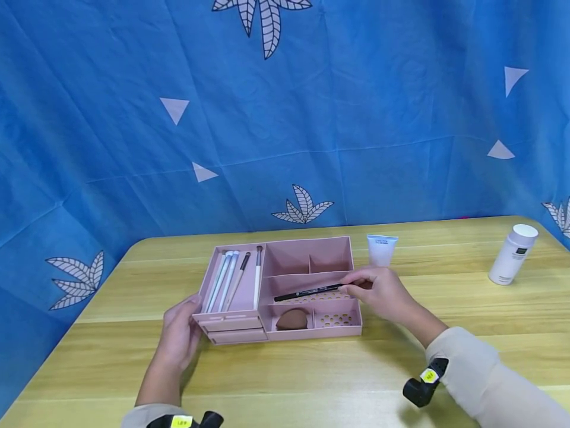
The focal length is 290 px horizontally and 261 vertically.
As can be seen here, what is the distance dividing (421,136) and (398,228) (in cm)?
25.0

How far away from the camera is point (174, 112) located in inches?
21.82

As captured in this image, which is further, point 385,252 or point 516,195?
point 516,195

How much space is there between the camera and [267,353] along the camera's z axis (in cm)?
48.2

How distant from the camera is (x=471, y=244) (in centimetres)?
61.1

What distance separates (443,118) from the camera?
0.539m

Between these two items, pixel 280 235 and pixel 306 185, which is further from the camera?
pixel 280 235

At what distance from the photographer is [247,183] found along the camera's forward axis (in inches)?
25.81

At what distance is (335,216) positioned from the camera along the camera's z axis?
2.329 ft

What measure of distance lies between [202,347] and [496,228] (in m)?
0.689

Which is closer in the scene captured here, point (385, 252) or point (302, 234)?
point (385, 252)

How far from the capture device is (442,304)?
496 mm

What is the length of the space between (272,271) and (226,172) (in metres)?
0.254

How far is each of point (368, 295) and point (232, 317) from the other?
20.8cm

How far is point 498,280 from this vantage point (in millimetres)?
509

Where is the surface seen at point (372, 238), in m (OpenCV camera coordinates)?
(0.160, 0.051, 0.516)

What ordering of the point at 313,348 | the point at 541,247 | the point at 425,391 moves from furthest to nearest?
the point at 541,247
the point at 313,348
the point at 425,391

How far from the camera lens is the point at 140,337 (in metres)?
0.554

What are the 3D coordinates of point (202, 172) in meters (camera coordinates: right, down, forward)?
(-0.175, -0.097, 0.635)

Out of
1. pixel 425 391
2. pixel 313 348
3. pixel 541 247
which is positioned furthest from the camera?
pixel 541 247

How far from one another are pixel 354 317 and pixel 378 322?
0.043 metres

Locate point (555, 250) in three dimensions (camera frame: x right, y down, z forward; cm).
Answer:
(56.7, 8.6, 55.6)

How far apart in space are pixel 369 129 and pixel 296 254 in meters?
0.308
